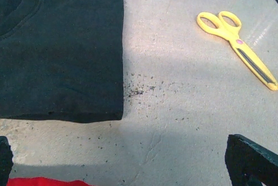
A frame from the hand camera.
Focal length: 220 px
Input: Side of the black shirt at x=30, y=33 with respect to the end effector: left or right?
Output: Left
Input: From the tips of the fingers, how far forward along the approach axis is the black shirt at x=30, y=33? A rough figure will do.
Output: 15 centimeters
